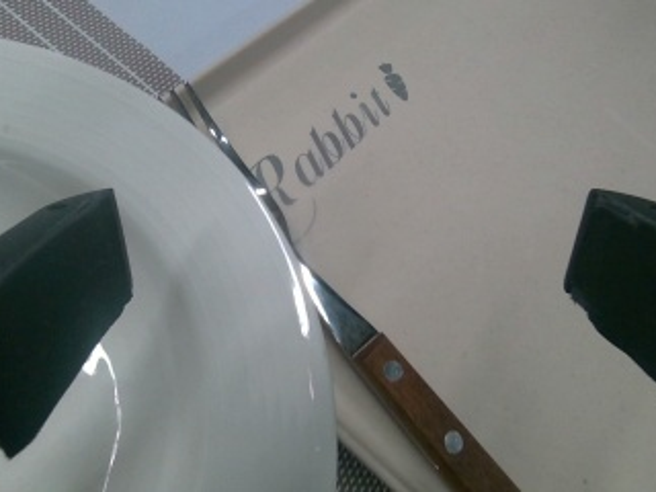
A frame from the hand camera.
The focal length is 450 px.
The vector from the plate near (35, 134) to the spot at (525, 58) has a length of 206 millimeters.
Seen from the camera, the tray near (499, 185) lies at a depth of 184 millimeters.
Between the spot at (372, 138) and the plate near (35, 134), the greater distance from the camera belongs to the spot at (372, 138).
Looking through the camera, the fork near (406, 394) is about 134 millimeters away.
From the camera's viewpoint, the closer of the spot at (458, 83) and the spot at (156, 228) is the spot at (156, 228).
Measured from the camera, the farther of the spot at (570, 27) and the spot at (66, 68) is the spot at (570, 27).
